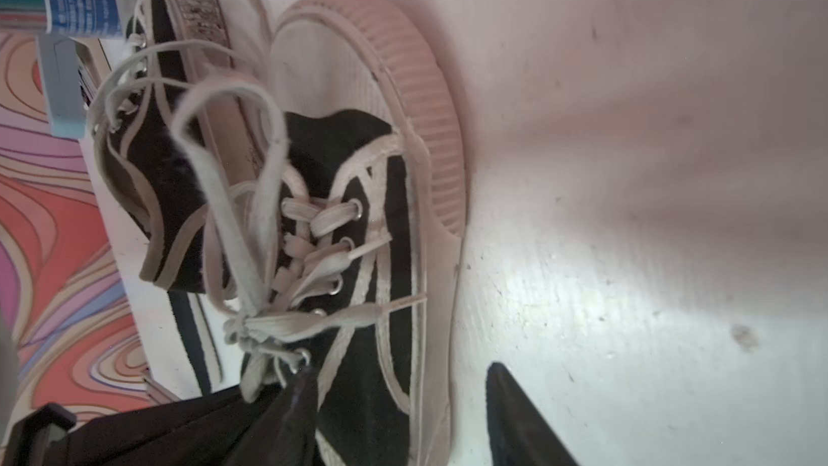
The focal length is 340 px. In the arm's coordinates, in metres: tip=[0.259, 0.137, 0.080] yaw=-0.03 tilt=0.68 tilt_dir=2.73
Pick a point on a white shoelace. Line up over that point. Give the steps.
White shoelace: at (267, 323)
Going straight down, the gripper lands at: (507, 279)
Gap right in the image ≈ -0.065 m
Gap up in the image ≈ -0.006 m
Image right, in the arm's axes = (cos(yaw), sin(yaw)) = (cos(-0.03), sin(-0.03)) = (1.000, -0.030)
Image up, in the arm's axes = (-sin(yaw), cos(yaw)) = (0.030, 1.000)
Move = gap right · image right + gap up · image up = -0.065 · (1.000, -0.030) + (-0.006) · (0.030, 1.000) = (-0.065, -0.004) m
Goal = tip + move = (0.259, 0.137) + (-0.065, -0.004) = (0.194, 0.133) m
Distance to move = √((-0.065)² + (-0.004)²) = 0.065 m
Lined up before moving (within 0.02 m)? 0.065 ≥ 0.02, so no
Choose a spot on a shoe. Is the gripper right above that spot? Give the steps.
Shoe: at (337, 237)
Going straight down, the gripper lands at: (507, 279)
Gap right in the image ≈ -0.058 m
Gap up in the image ≈ 0.019 m
Image right, in the arm's axes = (cos(yaw), sin(yaw)) = (cos(-0.03), sin(-0.03)) = (1.000, -0.030)
Image up, in the arm's axes = (-sin(yaw), cos(yaw)) = (0.030, 1.000)
Move = gap right · image right + gap up · image up = -0.058 · (1.000, -0.030) + 0.019 · (0.030, 1.000) = (-0.057, 0.021) m
Goal = tip + move = (0.259, 0.137) + (-0.057, 0.021) = (0.202, 0.158) m
Distance to move = √((-0.057)² + 0.021²) = 0.061 m
Lined up (within 0.02 m)? 0.061 ≥ 0.02, so no
